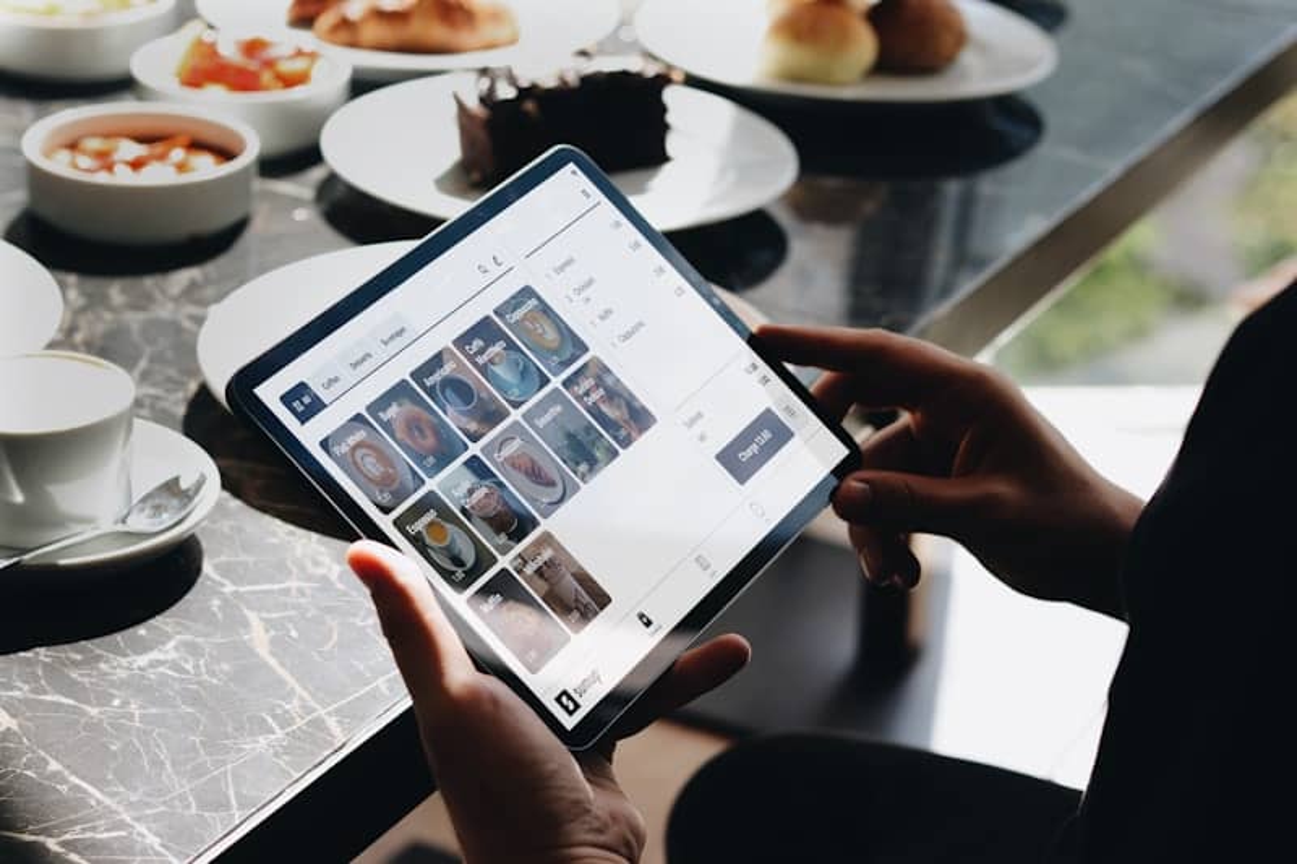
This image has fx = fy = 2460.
the white bowl @ 148,195 actual length ... 4.1 inches
the chocolate cake slice @ 565,119 actual length ... 4.0 inches
the round white plate @ 300,303 actual length ... 9.3 inches
the white bowl @ 148,195 camera distance ... 44.4 inches
